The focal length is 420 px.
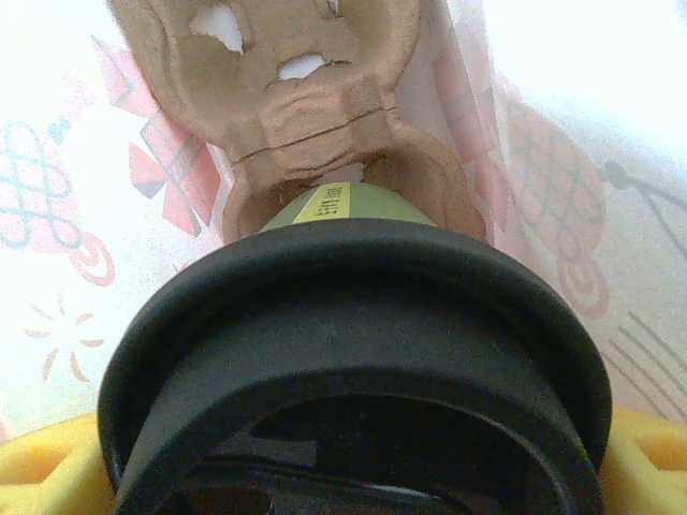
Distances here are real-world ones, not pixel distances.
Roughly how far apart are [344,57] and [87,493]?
5.93 inches

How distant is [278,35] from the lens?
158 millimetres

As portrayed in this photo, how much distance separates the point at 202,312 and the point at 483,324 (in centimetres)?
4.1

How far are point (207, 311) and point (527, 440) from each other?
0.154 feet

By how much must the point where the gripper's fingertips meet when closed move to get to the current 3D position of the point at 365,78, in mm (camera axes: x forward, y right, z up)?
(60, 6, 101)

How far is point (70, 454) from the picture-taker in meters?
0.067

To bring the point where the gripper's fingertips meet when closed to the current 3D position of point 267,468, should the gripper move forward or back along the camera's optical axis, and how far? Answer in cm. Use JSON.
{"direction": "back", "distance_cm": 3.0}

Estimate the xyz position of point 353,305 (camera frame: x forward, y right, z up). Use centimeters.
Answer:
(5.6, 0.1, -0.6)

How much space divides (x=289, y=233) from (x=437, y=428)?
0.121ft

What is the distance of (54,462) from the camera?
2.74 inches

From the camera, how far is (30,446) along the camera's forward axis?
0.070 m

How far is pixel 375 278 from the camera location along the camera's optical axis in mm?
61

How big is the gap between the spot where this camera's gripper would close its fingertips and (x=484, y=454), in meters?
0.035

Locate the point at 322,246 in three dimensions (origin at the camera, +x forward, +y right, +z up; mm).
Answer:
(56, -3, 1)

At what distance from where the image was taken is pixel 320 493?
66 millimetres

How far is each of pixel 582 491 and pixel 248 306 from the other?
0.180 feet

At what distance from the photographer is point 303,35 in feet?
0.519

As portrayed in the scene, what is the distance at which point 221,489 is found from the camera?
0.066 meters

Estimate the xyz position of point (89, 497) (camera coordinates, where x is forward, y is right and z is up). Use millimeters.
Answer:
(67, -41, -39)

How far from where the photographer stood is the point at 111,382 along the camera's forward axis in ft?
0.211

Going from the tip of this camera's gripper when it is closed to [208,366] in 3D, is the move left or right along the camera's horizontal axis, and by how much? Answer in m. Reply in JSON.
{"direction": "left", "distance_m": 0.019}
